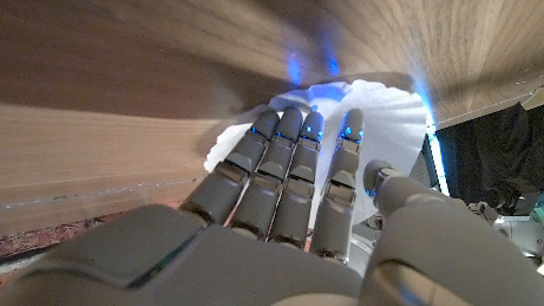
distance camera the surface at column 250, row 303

5.7 centimeters

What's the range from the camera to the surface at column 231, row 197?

10.3 centimeters

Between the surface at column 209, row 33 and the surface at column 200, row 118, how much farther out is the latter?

6.9 centimeters

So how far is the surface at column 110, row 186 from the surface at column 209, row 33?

24.5 centimeters

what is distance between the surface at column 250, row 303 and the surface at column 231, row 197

5.0 centimeters

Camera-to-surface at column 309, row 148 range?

12.6 centimeters

